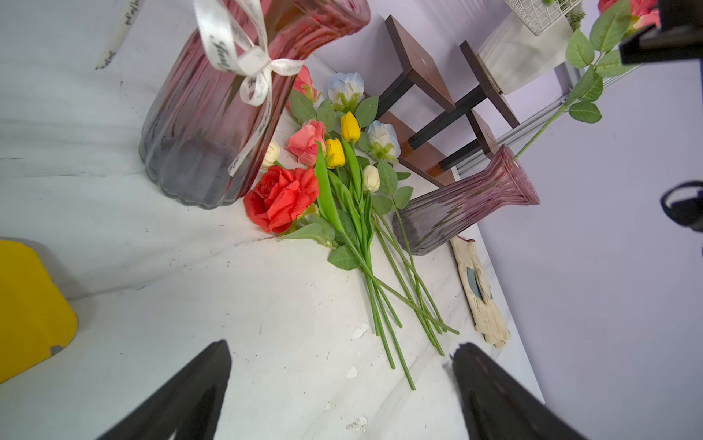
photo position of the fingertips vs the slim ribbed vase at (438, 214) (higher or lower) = lower
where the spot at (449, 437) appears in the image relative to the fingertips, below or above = below
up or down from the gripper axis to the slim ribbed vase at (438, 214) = down
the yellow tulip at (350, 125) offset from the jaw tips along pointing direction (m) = 0.380
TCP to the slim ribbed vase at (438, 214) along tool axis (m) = 0.315
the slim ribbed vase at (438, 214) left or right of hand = right
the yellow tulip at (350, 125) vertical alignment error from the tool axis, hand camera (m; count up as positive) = +0.028
